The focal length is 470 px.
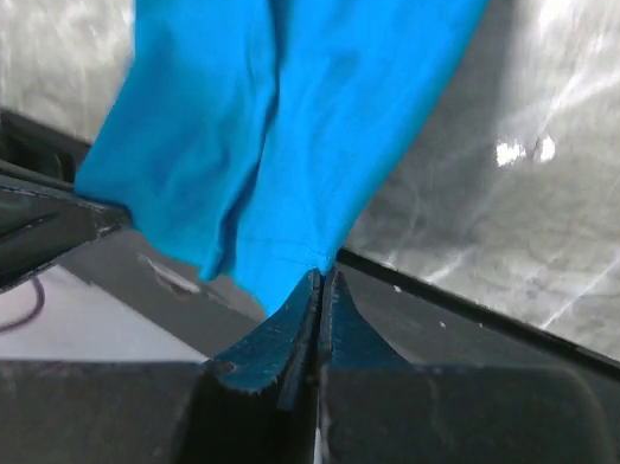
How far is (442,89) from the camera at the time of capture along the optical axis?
17.7cm

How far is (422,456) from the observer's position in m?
0.029

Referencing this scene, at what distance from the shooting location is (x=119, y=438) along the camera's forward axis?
0.103 ft

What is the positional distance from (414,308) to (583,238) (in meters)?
0.083

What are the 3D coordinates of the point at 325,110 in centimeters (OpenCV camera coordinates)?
(0.7, -5.5, 20.9)

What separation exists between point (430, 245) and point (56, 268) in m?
0.379

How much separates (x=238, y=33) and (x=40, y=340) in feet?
1.406

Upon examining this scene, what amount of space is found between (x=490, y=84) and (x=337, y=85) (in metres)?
0.065

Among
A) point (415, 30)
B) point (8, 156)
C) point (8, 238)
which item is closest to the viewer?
point (415, 30)

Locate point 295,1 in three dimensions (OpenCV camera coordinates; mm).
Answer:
(-6, -104, 208)

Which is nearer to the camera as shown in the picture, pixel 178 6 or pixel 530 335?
pixel 530 335

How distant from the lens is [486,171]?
18.4cm

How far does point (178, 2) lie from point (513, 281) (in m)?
0.221

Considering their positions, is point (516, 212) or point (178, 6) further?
point (178, 6)

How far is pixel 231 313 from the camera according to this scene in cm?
30.5

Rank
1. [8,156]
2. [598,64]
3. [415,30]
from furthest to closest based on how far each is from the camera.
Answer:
1. [8,156]
2. [415,30]
3. [598,64]

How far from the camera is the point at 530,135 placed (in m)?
0.170

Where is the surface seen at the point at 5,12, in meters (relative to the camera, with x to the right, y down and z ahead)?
(-0.235, -0.170, 0.371)

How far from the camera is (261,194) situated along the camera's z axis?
0.805 ft

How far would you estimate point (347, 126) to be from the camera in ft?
0.659

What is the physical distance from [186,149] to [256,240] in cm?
6.5

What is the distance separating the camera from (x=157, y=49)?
0.262 m

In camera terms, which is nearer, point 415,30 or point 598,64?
point 598,64
